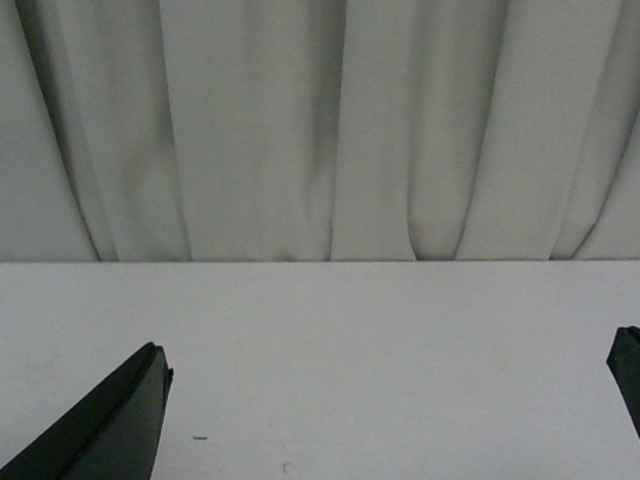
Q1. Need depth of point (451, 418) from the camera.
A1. 40.9 cm.

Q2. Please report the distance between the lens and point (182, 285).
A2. 55.2 cm.

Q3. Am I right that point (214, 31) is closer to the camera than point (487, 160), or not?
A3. Yes.

